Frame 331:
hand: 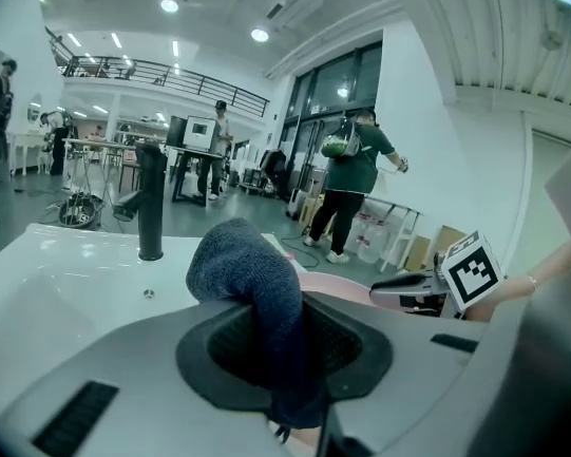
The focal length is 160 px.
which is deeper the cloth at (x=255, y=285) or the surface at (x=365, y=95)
the surface at (x=365, y=95)
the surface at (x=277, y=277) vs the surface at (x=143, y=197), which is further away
the surface at (x=143, y=197)
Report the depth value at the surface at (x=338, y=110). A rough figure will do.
10 ft
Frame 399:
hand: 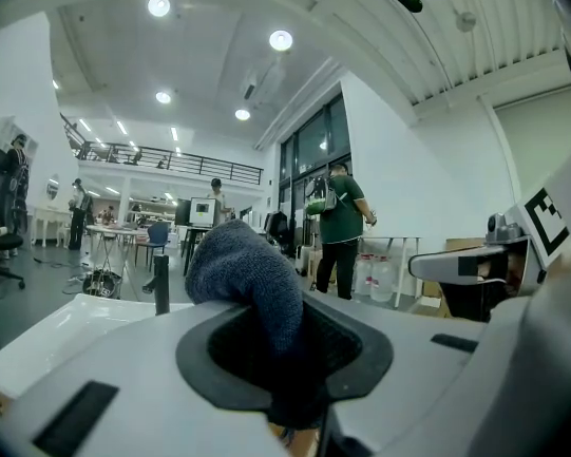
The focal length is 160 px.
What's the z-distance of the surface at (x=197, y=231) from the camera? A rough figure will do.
8 ft
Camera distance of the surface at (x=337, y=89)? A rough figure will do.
10 ft
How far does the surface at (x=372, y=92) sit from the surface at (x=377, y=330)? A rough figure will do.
13 ft
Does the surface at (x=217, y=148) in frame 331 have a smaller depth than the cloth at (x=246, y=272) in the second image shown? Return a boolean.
false
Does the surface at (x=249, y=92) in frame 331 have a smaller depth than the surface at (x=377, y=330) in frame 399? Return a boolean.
false
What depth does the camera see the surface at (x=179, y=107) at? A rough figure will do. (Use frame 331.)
11 ft
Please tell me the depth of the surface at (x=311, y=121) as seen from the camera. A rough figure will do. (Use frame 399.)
14 ft
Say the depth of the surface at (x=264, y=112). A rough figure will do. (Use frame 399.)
15 ft
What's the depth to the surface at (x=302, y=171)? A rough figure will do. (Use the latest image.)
15 ft
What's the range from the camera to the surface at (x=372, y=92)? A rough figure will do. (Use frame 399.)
8 ft
